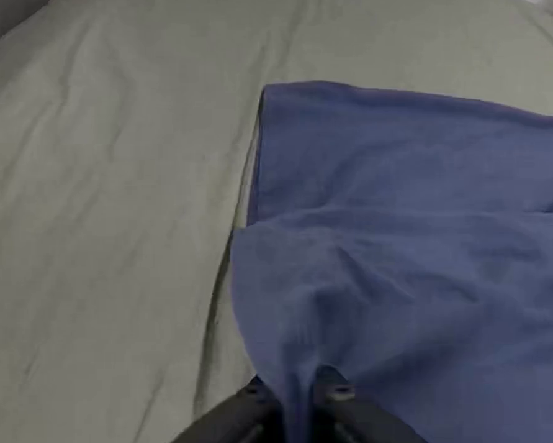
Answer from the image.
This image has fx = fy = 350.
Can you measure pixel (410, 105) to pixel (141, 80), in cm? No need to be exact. 28 cm.
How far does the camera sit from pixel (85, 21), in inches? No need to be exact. 19 in.
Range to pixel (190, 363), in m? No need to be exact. 0.18 m.
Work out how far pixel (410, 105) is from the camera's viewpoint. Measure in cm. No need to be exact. 31 cm.
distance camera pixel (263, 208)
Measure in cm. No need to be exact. 24 cm.
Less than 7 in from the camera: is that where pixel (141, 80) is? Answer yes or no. No.
